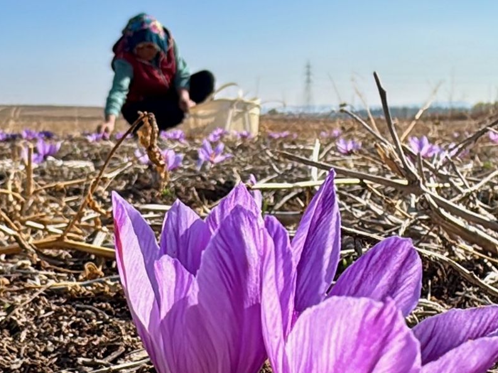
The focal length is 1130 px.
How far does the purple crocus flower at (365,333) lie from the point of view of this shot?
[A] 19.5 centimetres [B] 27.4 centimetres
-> B
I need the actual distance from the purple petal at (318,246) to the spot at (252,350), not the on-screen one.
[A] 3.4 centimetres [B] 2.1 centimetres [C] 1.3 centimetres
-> A
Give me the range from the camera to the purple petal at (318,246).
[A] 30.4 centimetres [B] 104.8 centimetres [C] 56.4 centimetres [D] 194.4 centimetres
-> A
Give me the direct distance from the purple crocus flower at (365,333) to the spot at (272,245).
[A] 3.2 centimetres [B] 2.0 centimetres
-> A
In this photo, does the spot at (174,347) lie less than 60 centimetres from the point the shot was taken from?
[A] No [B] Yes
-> B
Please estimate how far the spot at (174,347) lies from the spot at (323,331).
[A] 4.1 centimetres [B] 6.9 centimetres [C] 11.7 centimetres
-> A
